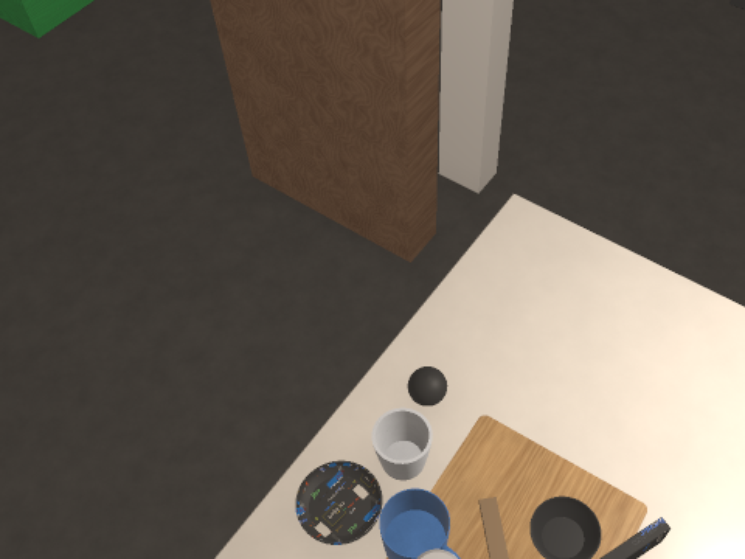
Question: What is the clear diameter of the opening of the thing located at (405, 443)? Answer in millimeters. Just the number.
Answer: 62

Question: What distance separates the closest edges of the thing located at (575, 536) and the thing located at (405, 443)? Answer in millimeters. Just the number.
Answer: 136

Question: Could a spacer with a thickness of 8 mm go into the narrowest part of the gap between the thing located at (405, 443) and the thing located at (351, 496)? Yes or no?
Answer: Yes

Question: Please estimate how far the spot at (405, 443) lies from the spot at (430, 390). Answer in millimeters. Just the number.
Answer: 72

